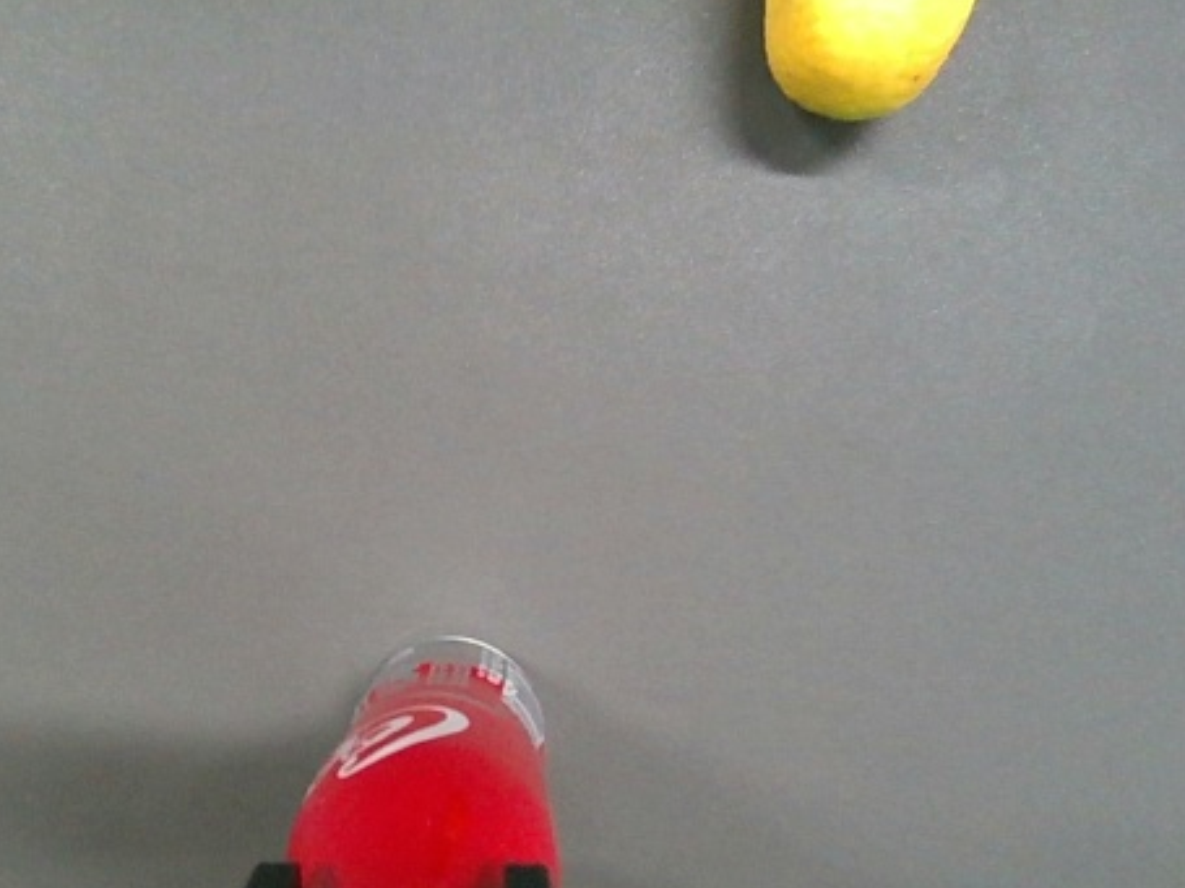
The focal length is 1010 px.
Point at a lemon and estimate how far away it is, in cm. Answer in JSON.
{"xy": [863, 22], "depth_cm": 22.9}
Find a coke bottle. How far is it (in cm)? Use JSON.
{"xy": [423, 808], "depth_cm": 16.4}
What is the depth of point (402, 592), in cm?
29.2
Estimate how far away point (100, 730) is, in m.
0.300
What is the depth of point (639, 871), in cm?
30.1
